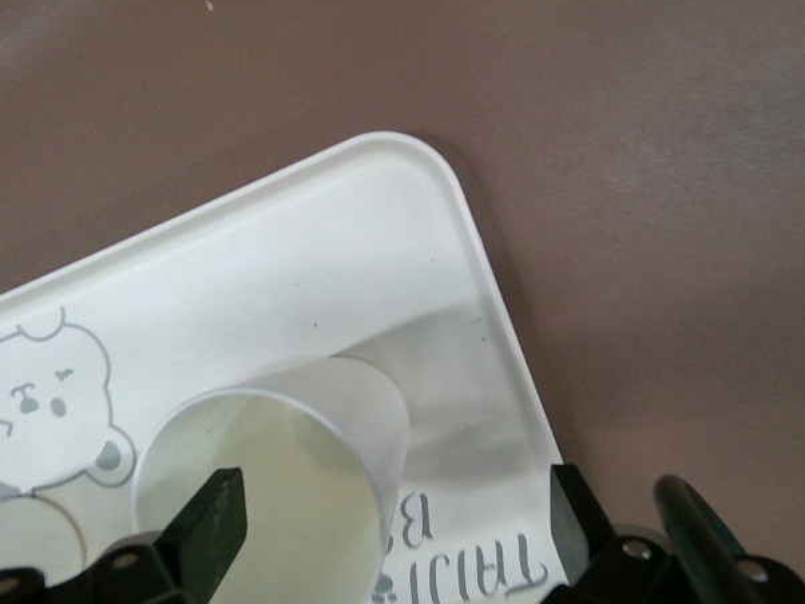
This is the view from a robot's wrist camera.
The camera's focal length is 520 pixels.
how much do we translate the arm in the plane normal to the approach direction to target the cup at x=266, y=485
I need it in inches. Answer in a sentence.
To point right at the cup at x=266, y=485, I need to shift 2.1 inches left and 0.8 inches down.

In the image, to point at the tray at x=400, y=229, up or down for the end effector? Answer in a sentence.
For pointing at the tray at x=400, y=229, the required shift in the wrist image is up.

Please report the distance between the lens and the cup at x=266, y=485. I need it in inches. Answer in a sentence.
The cup at x=266, y=485 sits 7.8 inches from the camera.

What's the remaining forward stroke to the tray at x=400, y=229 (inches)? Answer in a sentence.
The tray at x=400, y=229 lies ahead of the gripper tips, along the gripper axis, by 2.3 inches.

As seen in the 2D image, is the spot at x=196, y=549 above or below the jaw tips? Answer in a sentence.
In the 2D image, the spot at x=196, y=549 is below the jaw tips.

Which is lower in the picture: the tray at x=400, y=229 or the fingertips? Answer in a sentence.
In the picture, the fingertips appear lower than the tray at x=400, y=229.

